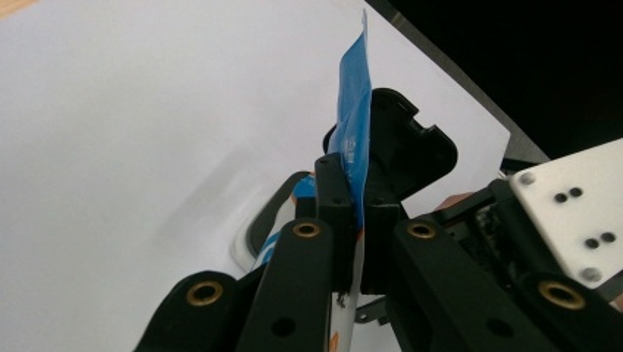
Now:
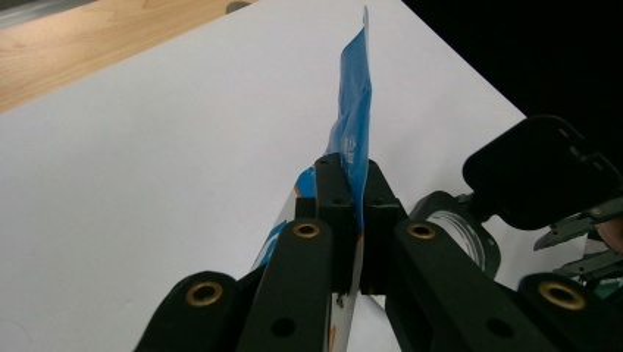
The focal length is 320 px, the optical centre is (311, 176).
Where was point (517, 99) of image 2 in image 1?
[452, 46]
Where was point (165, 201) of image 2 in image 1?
[8, 209]
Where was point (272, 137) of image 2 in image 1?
[142, 122]
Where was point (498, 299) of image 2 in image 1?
on the gripper
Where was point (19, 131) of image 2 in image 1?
out of view
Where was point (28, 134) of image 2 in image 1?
out of view
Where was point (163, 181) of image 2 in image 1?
[4, 187]
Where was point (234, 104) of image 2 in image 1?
[93, 90]
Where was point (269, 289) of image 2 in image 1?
on the gripper
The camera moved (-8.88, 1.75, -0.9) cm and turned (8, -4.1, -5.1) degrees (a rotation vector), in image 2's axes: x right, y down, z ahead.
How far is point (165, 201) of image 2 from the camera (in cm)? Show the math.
Same point in image 1: (8, 209)
Lens distortion: small
Without the rotation = (8, 209) rotated by (-8, 4.1, 5.1) degrees = (40, 226)
Disparity in x = 40 − 165 = -125 px
Pixels from centre = 40 − 311 = -271 px
Depth = (focal length × move right − pixels from centre × move ahead) ÷ disparity = (320 × (-8.88) − (-271) × (-0.9)) ÷ (-125) = (-2841.6 − 243.9) ÷ (-125) = -3085.5 ÷ (-125) = 24.7 cm
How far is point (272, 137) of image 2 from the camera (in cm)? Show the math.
Same point in image 1: (142, 122)
Lens distortion: small
Without the rotation = (142, 122) rotated by (-8, 4.1, 5.1) degrees = (176, 155)
Disparity in x = 176 − 272 = -96 px
Pixels from centre = 176 − 311 = -135 px
Depth = (focal length × move right − pixels from centre × move ahead) ÷ disparity = (320 × (-8.88) − (-135) × (-0.9)) ÷ (-96) = (-2841.6 − 121.5) ÷ (-96) = -2963.1 ÷ (-96) = 30.9 cm
